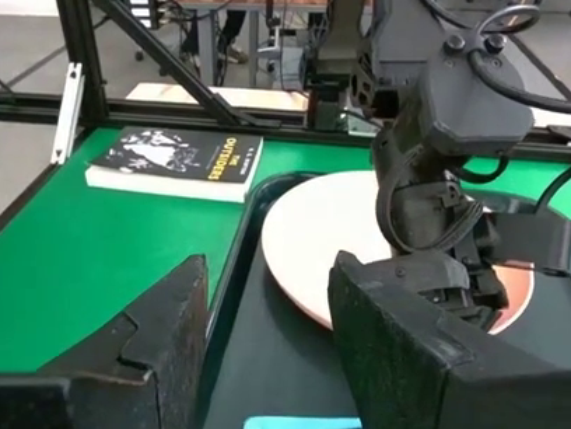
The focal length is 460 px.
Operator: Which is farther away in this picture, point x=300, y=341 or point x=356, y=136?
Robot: Point x=356, y=136
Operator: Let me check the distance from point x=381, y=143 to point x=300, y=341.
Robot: About 17.6 cm
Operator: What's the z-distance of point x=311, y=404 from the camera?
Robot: About 34.6 cm
